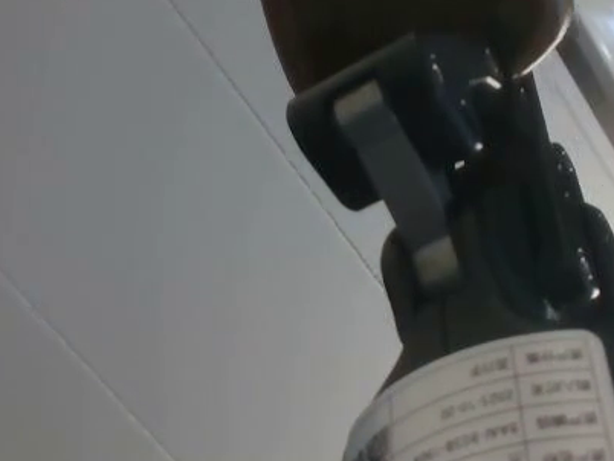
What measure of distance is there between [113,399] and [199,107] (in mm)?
435

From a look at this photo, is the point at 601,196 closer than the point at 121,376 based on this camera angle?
No

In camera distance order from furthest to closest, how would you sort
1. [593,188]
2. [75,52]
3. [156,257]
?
[593,188], [156,257], [75,52]

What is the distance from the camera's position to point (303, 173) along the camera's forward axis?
1294 mm

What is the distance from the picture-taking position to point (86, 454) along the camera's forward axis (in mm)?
1359

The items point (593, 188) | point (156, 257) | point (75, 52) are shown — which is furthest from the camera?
point (593, 188)

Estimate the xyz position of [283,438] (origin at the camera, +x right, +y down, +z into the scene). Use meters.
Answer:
(-0.035, 0.314, 1.418)

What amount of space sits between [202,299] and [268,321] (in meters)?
0.102

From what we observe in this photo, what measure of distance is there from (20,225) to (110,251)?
4.67 inches

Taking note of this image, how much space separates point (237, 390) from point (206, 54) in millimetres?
493

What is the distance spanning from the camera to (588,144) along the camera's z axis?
1433 millimetres

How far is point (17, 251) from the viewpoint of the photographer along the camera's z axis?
1.247 m

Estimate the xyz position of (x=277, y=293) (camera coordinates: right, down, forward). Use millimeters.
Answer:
(-43, 91, 1347)

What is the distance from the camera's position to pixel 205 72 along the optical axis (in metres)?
1.226

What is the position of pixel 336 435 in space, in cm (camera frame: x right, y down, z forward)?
(4.6, 31.5, 143.6)

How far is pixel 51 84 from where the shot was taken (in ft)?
3.896

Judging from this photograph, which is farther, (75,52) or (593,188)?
(593,188)

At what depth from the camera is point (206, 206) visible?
1.286 m

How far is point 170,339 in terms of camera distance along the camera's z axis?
4.378 ft

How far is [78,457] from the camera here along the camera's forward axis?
1.359 meters

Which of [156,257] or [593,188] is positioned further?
[593,188]

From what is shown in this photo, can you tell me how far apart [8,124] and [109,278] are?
245 millimetres

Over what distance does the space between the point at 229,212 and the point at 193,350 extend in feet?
0.689
